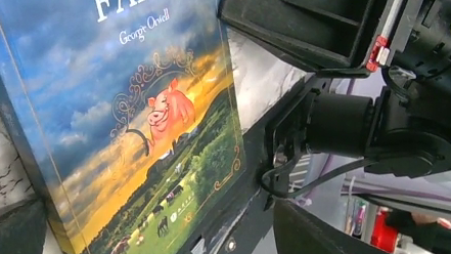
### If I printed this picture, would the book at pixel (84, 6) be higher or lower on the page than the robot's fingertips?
higher

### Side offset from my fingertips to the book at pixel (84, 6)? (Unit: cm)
left by 2.6 cm

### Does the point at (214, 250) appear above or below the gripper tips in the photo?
below

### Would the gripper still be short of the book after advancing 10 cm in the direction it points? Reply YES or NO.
NO

